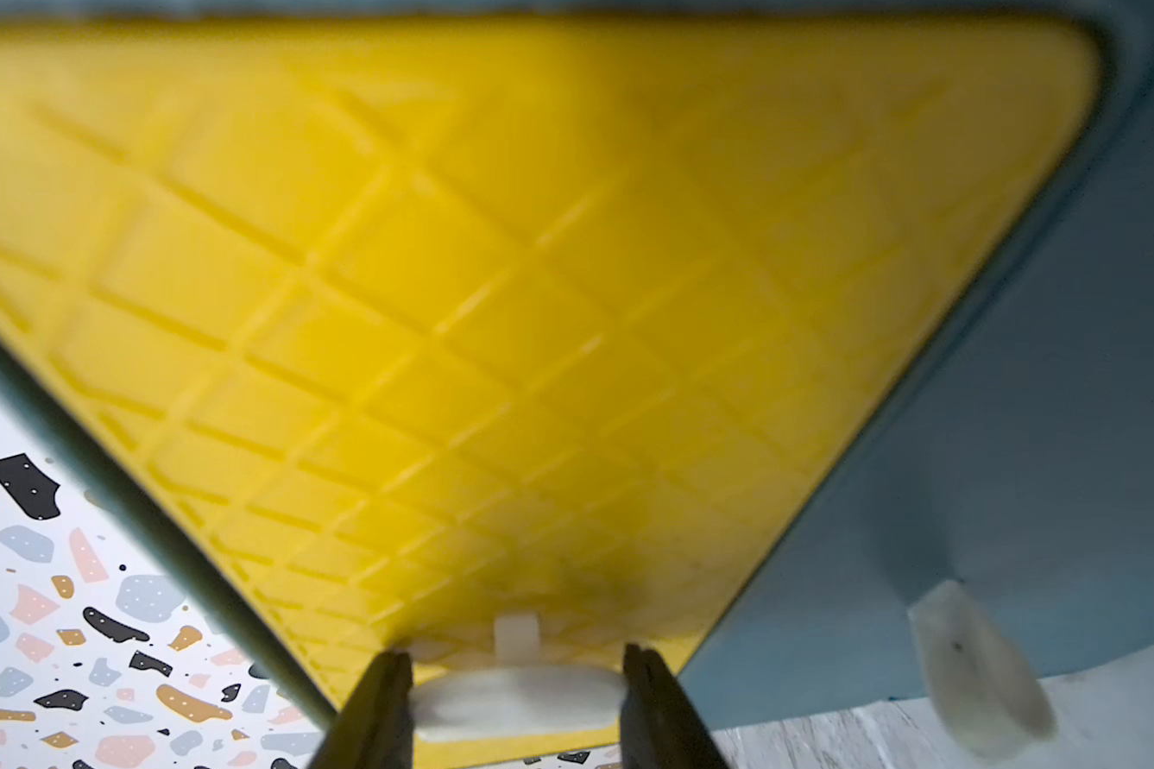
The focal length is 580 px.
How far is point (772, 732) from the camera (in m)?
0.395
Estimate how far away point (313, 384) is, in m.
0.054
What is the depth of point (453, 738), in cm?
9.1
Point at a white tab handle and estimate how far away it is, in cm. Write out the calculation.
Location: (518, 702)
Edges: (427, 681), (610, 669)
Size in the image = sqrt((610 - 427)**2 + (681 - 669)**2) = 183 px
True size ~ 2.8 cm
Distance from the camera = focal length * true size / size in the image = 580 * 2.8 / 183 = 8.9 cm
